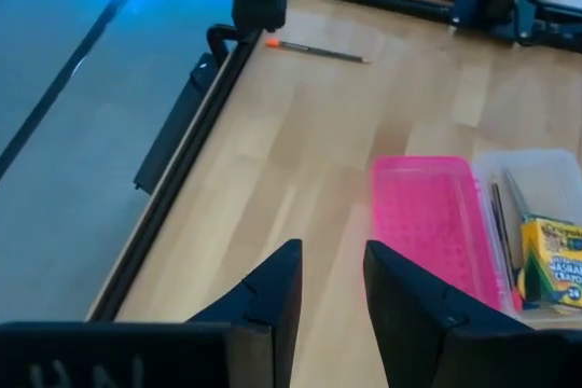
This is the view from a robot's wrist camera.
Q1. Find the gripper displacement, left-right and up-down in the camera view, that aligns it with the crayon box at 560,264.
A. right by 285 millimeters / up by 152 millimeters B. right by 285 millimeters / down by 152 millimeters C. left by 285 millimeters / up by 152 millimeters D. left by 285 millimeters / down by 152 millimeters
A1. B.

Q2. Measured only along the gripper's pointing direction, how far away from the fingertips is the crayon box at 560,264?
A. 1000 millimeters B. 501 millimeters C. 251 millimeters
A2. C.

